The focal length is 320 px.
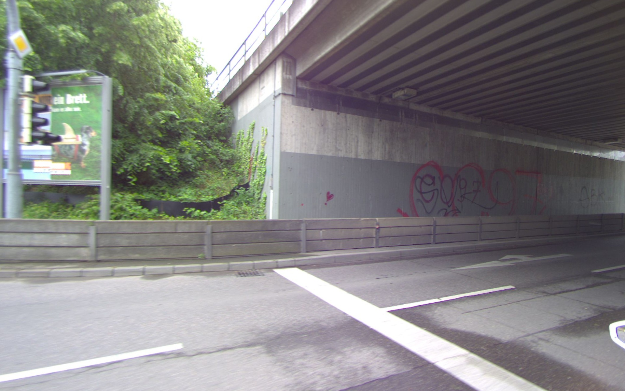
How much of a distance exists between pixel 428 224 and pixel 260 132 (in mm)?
6214

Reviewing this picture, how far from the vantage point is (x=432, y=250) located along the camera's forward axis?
8879 millimetres

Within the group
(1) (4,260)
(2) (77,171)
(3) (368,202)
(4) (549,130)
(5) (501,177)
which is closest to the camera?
(1) (4,260)

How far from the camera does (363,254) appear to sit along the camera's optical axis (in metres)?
7.85

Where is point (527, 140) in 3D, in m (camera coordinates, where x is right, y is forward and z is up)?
(10.56, 15.94, 2.71)

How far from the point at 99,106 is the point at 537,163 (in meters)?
18.9

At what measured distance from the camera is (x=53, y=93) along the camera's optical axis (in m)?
8.92

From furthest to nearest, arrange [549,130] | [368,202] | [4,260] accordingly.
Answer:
[549,130] → [368,202] → [4,260]

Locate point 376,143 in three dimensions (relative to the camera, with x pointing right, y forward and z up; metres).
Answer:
(2.19, 11.41, 1.86)

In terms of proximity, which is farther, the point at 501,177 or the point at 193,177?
the point at 501,177

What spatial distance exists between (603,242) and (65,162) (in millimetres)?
17074

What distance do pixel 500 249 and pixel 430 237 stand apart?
2.02 m

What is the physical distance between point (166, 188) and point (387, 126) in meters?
7.98

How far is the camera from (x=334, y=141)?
10583mm

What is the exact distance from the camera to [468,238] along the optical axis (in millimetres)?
10026

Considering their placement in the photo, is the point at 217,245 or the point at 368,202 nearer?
the point at 217,245

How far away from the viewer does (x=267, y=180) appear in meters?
10.5

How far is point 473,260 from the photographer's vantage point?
7.65 meters

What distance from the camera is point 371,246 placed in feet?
27.2

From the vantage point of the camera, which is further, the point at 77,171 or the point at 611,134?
the point at 611,134

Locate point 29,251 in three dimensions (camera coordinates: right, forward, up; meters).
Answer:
(-5.33, 6.00, -0.96)

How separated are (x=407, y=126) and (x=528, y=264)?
21.0 ft

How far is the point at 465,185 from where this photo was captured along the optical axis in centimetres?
1374
